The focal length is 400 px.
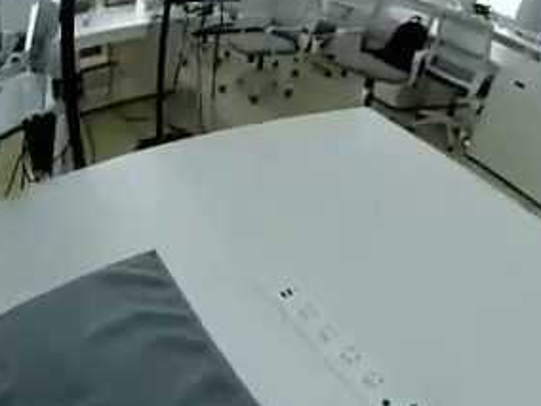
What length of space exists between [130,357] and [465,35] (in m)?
2.775

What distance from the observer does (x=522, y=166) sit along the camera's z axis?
2248 millimetres

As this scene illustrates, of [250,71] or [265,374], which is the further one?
[250,71]

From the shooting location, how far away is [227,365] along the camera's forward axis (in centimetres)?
45.2

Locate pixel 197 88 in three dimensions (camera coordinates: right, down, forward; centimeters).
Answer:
(-62.9, -90.7, 313.3)

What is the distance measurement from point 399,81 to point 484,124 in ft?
2.298

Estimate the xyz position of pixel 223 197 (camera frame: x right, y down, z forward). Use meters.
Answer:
(-0.085, -0.012, 0.727)

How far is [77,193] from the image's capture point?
2.363 ft

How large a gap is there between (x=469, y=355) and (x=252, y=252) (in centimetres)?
35.1

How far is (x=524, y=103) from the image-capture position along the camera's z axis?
2.150 m

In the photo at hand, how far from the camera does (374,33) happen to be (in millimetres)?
2759

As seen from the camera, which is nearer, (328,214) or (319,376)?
(319,376)

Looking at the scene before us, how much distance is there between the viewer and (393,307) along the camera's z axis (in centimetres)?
53.3

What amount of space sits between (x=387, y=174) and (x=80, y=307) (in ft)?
2.130

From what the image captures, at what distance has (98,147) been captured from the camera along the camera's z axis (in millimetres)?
2370

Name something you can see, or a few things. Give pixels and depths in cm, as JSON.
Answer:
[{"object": "socket strip", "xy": [338, 344], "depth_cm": 48.2}, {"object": "table", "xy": [500, 296], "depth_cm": 55.5}]

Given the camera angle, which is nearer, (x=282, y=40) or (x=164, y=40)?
(x=164, y=40)

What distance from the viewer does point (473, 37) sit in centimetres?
235.6
